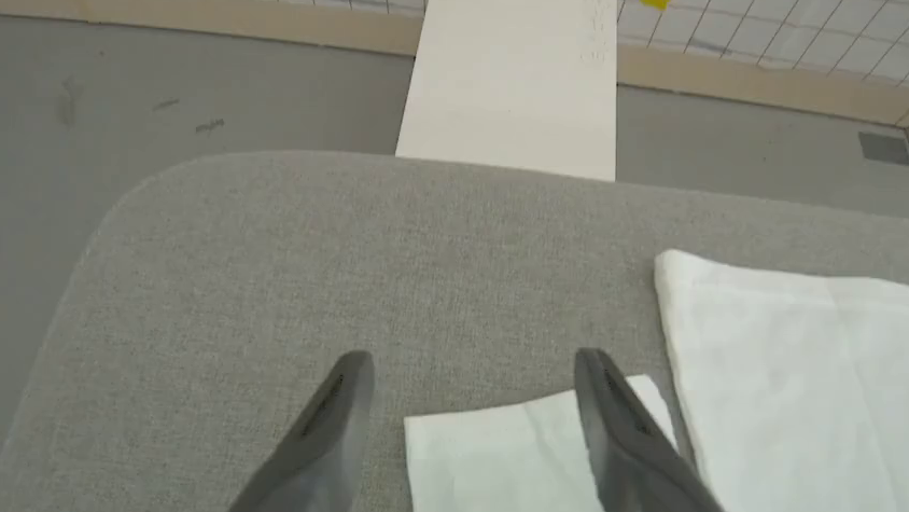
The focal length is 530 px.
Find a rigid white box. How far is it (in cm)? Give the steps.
Position in the image: (509, 67)
Edge pixels: (415, 60), (618, 83)
Span in pixels = √((618 - 415)² + (83 - 60)²) = 204 px
Actual span ≈ 22.4 cm
Distance from the camera = focal length · actual span / span in pixels = 530 · 22.4 / 204 = 58.2 cm
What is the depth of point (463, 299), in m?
0.242
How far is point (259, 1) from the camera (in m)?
0.714
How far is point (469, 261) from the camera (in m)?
0.251
